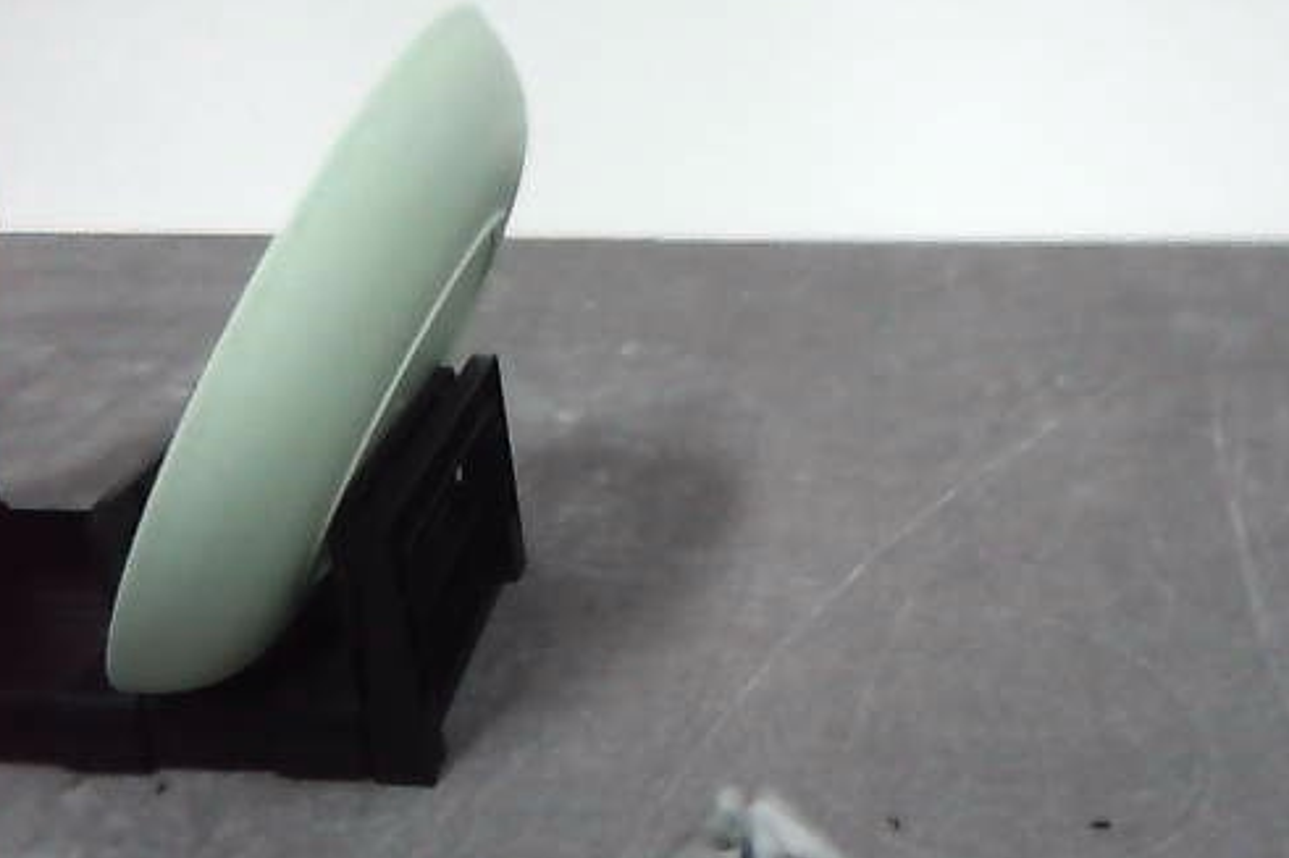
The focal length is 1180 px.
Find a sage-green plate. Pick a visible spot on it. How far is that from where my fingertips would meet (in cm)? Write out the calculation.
Where the fingertips would meet: at (746, 830), depth ≈ 13.4 cm
Sage-green plate: at (321, 345), depth ≈ 23.7 cm
Ahead = object depth - fingertip depth = 23.7 - 13.4 = 10.3 cm
Right of the fingertips ≈ -8.5 cm
Down from the fingertips ≈ -7.7 cm
Total distance = √(ahead² + right² + down²) = √(10.3² + (-8.5)² + (-7.7)²) = 15.4 cm
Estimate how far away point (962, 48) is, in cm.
68.1
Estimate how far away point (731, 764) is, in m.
0.327
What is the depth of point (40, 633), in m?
0.377
